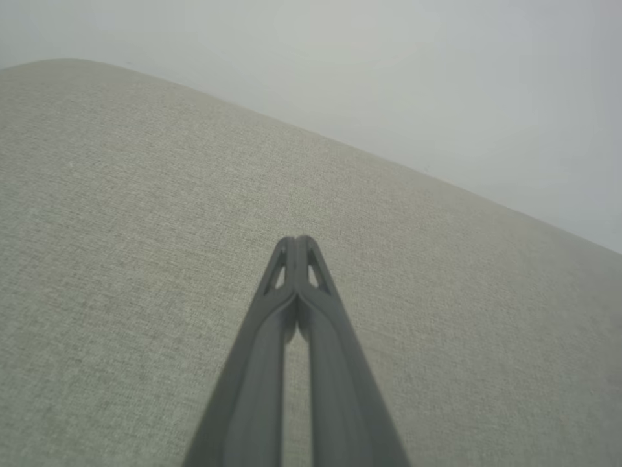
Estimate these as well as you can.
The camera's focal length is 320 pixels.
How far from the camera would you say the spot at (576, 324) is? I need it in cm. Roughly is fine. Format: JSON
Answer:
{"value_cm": 30}
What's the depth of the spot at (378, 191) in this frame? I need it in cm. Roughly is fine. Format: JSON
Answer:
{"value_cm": 36}
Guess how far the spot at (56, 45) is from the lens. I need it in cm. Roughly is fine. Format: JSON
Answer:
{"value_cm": 60}
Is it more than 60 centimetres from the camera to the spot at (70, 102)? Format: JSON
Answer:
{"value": false}
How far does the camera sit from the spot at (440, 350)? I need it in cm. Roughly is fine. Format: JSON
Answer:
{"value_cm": 23}
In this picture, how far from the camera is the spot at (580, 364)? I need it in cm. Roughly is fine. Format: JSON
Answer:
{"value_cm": 26}
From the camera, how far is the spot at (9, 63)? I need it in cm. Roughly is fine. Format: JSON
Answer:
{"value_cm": 64}
